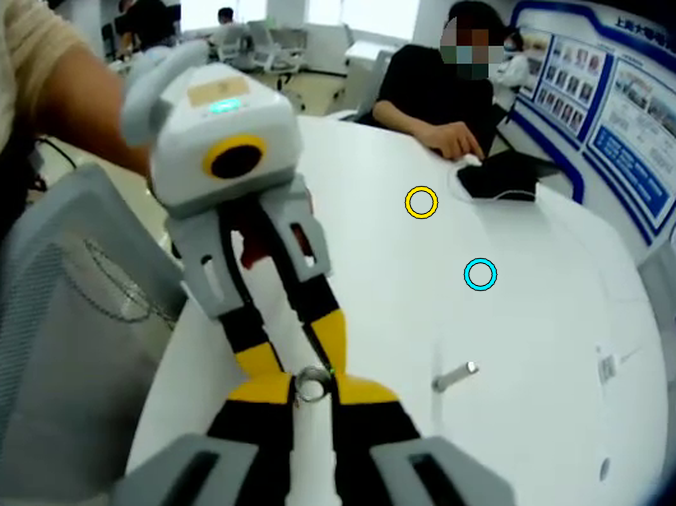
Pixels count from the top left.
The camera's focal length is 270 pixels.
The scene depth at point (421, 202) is 39.5 centimeters.
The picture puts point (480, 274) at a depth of 31.7 centimeters.
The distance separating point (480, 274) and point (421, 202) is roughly 14.4 centimeters.
